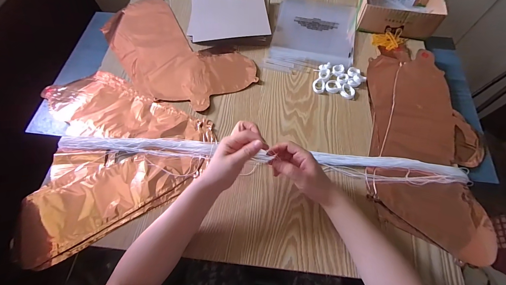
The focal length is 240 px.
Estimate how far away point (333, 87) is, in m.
0.540
